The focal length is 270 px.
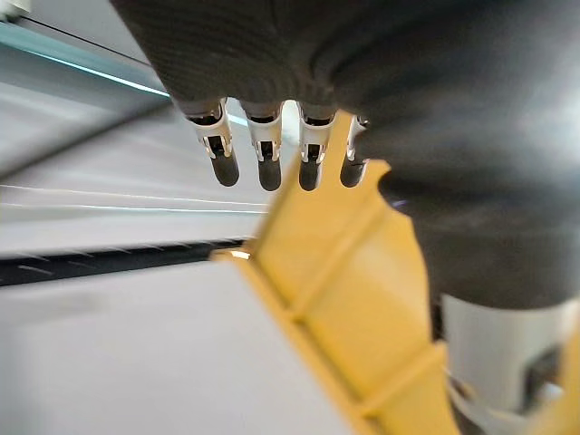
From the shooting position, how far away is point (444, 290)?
0.225 ft

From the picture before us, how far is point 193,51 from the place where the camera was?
0.186 ft

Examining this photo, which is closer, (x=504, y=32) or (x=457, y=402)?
(x=504, y=32)

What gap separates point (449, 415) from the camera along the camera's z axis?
0.24 metres

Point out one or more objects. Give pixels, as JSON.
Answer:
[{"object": "yellow shelf", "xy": [336, 290]}]

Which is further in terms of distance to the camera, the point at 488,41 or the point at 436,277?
the point at 436,277

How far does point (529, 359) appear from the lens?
2.38 inches

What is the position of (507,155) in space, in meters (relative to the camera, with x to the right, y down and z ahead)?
(0.035, -0.012, 0.046)

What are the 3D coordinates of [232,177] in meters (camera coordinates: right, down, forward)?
(-0.042, -0.032, 0.178)

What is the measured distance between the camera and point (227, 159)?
167 mm

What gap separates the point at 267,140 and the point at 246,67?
0.11 meters

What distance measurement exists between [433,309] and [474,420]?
26mm

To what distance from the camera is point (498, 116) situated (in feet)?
0.14

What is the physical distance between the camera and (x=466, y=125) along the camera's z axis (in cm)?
4.4

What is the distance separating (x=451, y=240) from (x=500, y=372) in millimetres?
32

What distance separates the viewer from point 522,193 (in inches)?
1.93

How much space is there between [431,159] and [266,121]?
114mm

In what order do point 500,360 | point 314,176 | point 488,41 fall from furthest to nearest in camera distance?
point 314,176 > point 500,360 > point 488,41
